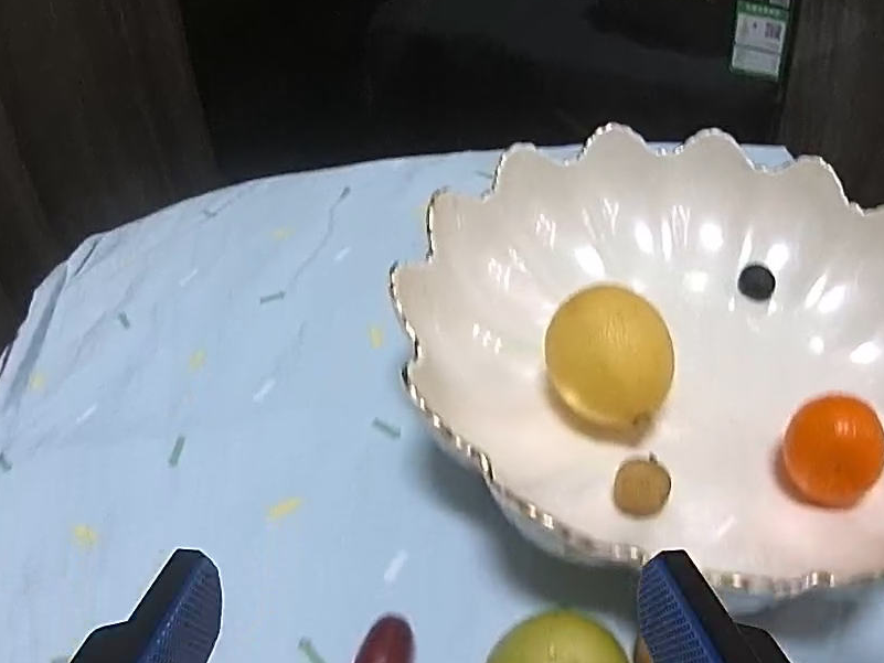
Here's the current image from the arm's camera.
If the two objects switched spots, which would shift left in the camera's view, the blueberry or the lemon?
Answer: The blueberry.
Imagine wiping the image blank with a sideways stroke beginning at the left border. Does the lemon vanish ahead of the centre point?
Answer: No.
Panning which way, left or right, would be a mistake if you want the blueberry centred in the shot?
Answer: Left.
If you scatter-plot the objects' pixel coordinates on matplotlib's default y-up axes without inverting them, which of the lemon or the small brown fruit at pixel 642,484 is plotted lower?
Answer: The lemon.
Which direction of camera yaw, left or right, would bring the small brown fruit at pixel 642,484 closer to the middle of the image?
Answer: Right.
